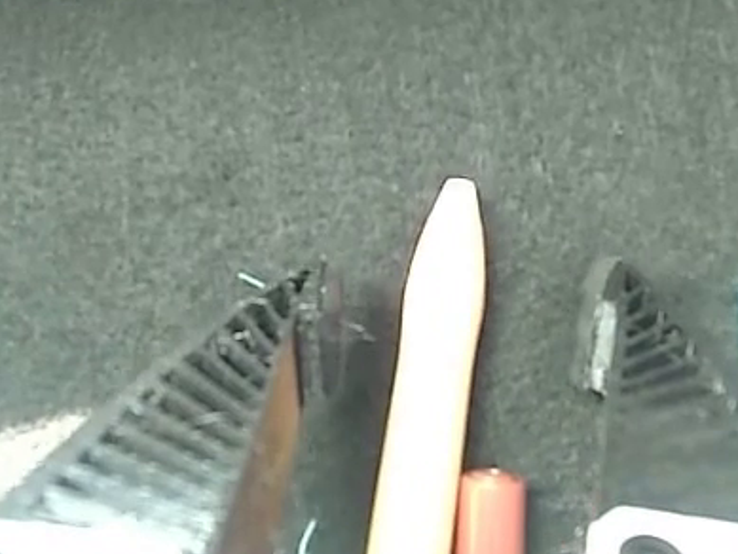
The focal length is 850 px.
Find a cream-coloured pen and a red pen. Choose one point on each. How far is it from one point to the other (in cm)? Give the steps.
Cream-coloured pen: pixel (437, 357), depth ≈ 13.0 cm
Red pen: pixel (488, 535), depth ≈ 12.7 cm
Offset across the image ≈ 2.7 cm
Depth offset = 13.0 − 12.7 = 0.3 cm
Straight-line distance = √(offset across the image² + depth offset²) = √(2.7² + 0.3²) = 2.7 cm
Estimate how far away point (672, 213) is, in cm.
14.1
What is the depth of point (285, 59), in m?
0.157
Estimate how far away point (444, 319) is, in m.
0.131
